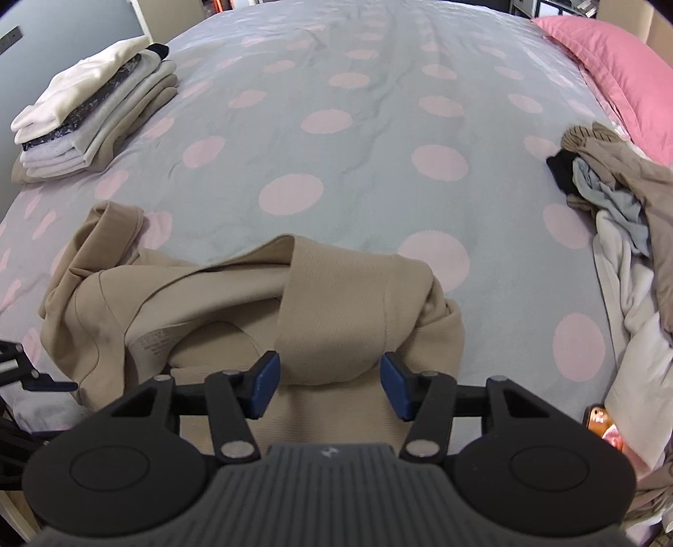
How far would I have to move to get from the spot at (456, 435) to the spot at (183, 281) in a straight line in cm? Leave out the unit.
24.1
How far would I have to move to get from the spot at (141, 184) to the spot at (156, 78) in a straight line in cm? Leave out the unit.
31.4
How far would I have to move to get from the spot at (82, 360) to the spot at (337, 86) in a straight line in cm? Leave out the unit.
54.0
